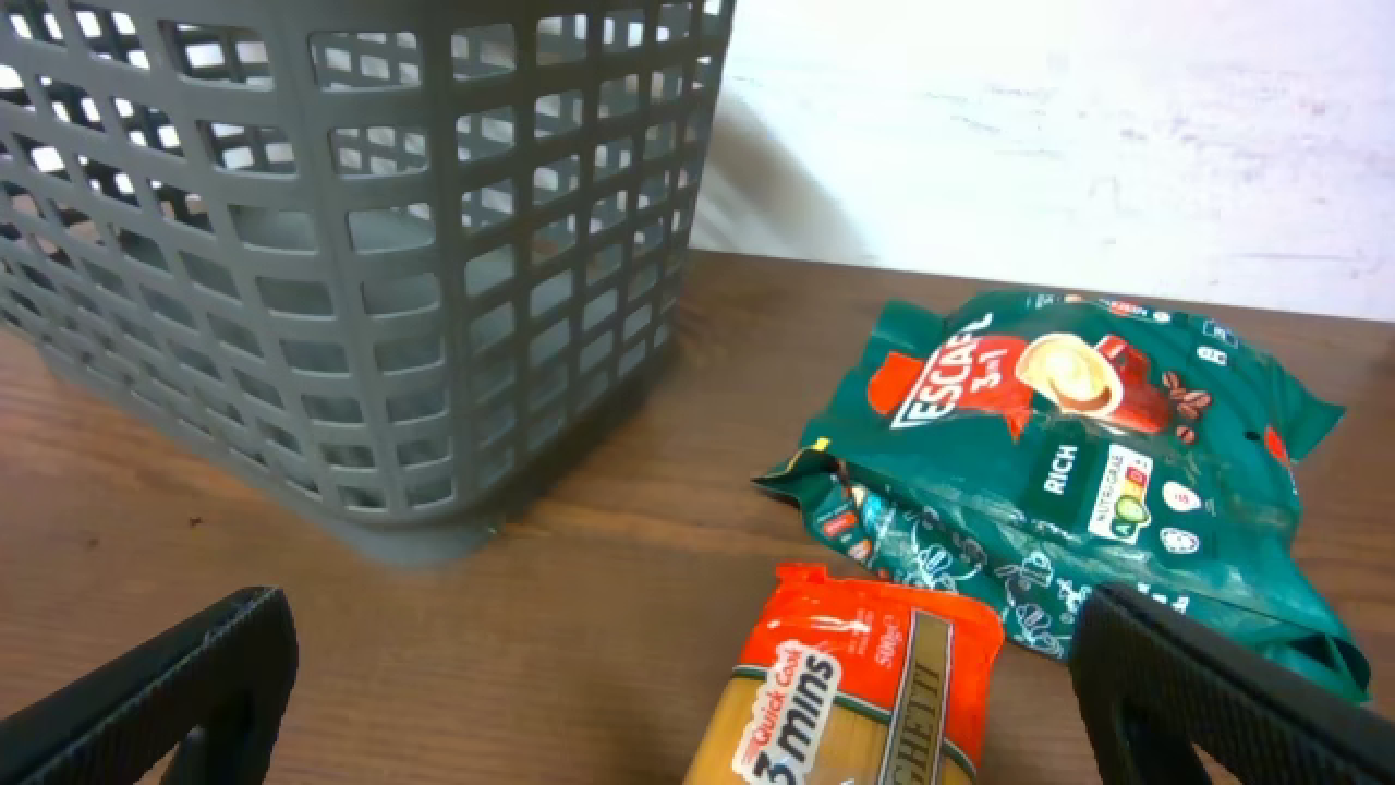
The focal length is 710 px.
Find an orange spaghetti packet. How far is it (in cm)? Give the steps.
Position in the image: (862, 698)
Edge pixels: (732, 671), (985, 718)
Apparent size = √((985 − 732)² + (718 − 671)²) = 257 px
Physical size ≈ 8.8 cm
Distance = focal length × physical size ÷ apparent size = 710 × 8.8 ÷ 257 = 24.3 cm
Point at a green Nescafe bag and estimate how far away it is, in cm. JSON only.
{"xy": [1069, 467], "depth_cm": 28.6}
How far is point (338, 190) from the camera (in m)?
0.186
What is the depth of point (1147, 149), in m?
0.532
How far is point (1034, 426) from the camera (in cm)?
30.3
